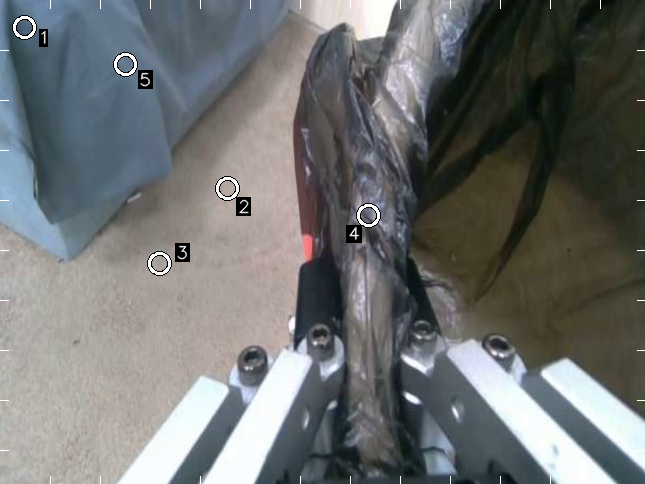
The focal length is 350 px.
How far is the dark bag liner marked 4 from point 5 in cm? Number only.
27
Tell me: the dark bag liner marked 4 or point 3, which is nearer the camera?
dark bag liner marked 4
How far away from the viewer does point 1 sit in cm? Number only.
23
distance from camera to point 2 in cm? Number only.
60
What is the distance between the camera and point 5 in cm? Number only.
29
